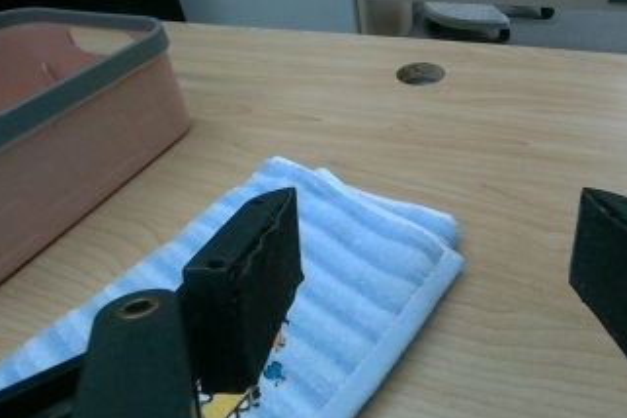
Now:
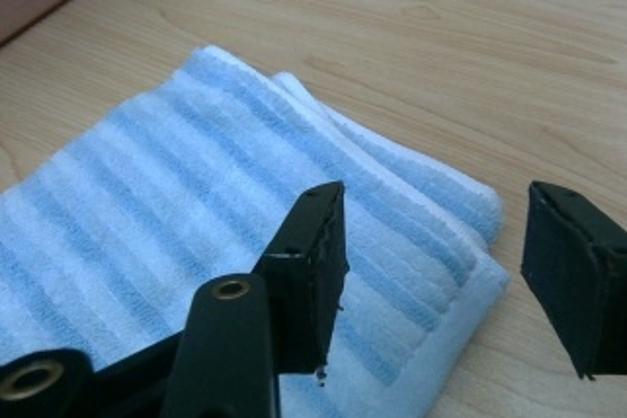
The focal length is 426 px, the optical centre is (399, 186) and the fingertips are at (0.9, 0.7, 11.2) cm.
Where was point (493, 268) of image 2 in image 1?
[454, 255]
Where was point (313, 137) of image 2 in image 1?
[342, 199]
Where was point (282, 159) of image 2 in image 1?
[325, 211]
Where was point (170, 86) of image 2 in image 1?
[252, 181]
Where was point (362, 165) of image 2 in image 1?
[372, 209]
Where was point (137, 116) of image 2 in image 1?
[236, 198]
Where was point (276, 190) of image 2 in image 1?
[323, 229]
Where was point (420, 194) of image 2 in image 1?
[408, 221]
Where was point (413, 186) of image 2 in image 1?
[403, 217]
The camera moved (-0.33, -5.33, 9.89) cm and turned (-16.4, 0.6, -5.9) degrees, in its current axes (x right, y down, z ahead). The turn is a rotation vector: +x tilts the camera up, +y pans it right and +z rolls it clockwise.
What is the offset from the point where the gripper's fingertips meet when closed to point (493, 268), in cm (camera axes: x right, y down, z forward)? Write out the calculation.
Match in image 1: (454, 255)
Lens distortion: small
Corrected for the turn = (454, 255) rotated by (16.4, -0.6, 5.9) degrees = (448, 137)
Disparity in y = 137 - 268 = -131 px
Pixels from centre = 137 - 186 = -49 px
Depth = (focal length * move down - pixels from centre * move ahead) / disparity = (426 * (-5.33) - (-49) * 9.89) / (-131) = (-2270.58 - (-484.61)) / (-131) = -1785.97 / (-131) = 13.6 cm
Right of the camera = (x - centre x) * depth / focal length = (493 - 399) * 13.6 / 426 = 3.0 cm
Down from the camera = (y - centre y) * depth / focal length = (268 - 186) * 13.6 / 426 = 2.6 cm
Offset = (right, down, depth) - fingertips = (3.0, 2.6, 13.6) - (0.9, 0.7, 11.2) = (2.1, 1.9, 2.4) cm
Between the fingers? no
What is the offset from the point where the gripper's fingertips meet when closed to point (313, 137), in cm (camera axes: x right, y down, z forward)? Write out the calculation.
Match in image 1: (342, 199)
Lens distortion: small
Corrected for the turn = (342, 199) rotated by (16.4, -0.6, 5.9) degrees = (341, 68)
Disparity in y = 68 - 137 = -69 px
Pixels from centre = 68 - 186 = -118 px
Depth = (focal length * move down - pixels from centre * move ahead) / disparity = (426 * (-5.33) - (-118) * 9.89) / (-69) = (-2270.58 - (-1167.02)) / (-69) = -1103.56 / (-69) = 16.0 cm
Right of the camera = (x - centre x) * depth / focal length = (313 - 399) * 16.0 / 426 = -3.2 cm
Down from the camera = (y - centre y) * depth / focal length = (137 - 186) * 16.0 / 426 = -1.8 cm
Offset = (right, down, depth) - fingertips = (-3.2, -1.8, 16.0) - (0.9, 0.7, 11.2) = (-4.1, -2.5, 4.8) cm
Between the fingers? no
